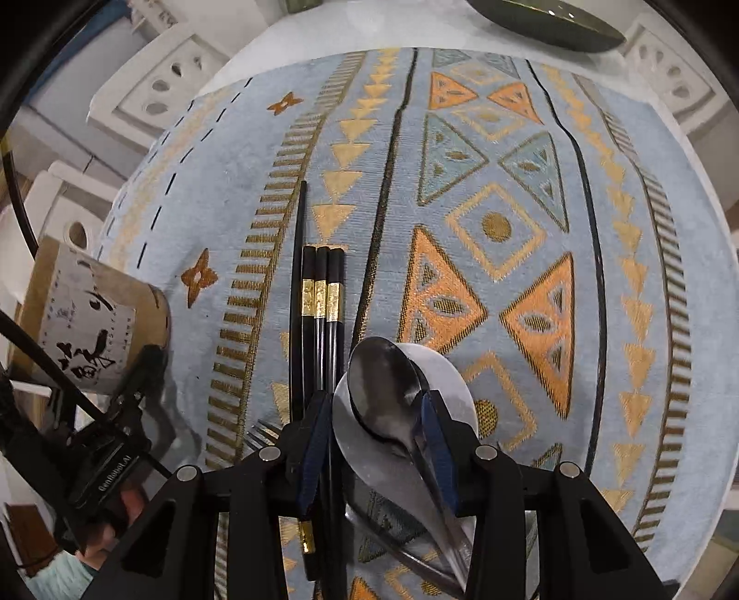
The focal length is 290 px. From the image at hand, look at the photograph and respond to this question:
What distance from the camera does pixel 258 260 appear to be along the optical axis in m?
0.166

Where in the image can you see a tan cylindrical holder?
(93, 319)

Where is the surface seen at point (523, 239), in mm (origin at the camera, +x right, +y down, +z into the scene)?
(83, -48, 135)

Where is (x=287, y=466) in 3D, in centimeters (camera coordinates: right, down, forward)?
(-2.4, 3.9, 7.2)

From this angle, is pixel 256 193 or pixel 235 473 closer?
pixel 235 473

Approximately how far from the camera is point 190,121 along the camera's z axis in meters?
0.265

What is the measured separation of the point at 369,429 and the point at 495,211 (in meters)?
0.133

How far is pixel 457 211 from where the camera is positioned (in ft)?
0.478

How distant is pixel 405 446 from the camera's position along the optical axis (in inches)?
4.49

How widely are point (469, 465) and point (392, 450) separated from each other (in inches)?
2.12

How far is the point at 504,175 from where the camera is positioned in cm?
14.3

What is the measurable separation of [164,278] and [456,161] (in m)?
0.235

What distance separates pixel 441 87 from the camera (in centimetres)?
18.1

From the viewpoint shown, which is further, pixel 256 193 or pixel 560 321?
pixel 256 193

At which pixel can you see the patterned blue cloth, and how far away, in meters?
[485,194], 0.144 meters

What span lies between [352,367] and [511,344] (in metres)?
0.077

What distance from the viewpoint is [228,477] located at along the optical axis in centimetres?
6.6

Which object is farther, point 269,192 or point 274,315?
point 269,192

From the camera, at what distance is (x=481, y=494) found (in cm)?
6.2
